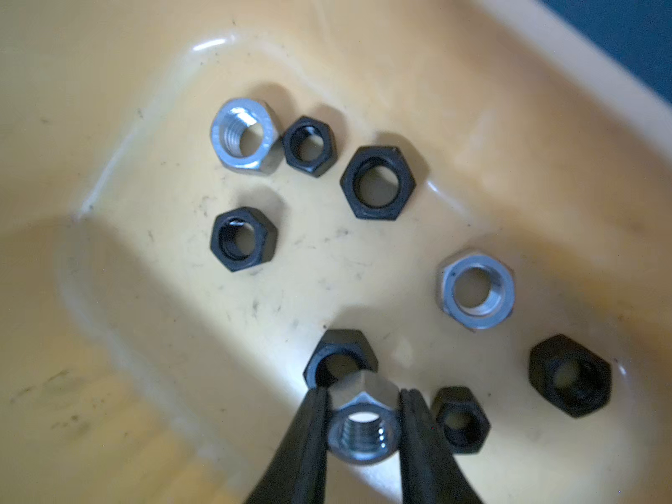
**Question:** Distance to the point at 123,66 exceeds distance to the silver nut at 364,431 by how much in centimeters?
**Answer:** about 2.1 cm

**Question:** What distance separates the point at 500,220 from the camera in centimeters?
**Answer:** about 10.0 cm

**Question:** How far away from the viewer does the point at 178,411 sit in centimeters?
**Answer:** about 12.1 cm

